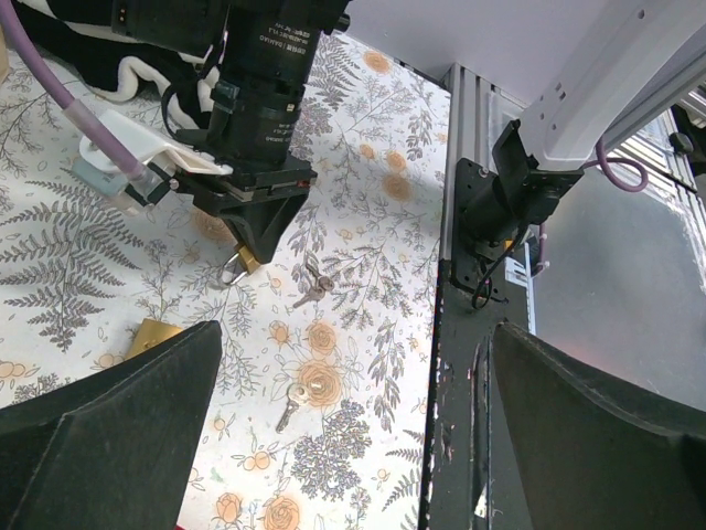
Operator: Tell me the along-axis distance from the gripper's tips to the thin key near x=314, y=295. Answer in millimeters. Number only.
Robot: 185
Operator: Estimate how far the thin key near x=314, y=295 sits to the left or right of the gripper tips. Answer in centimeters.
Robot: 4 left
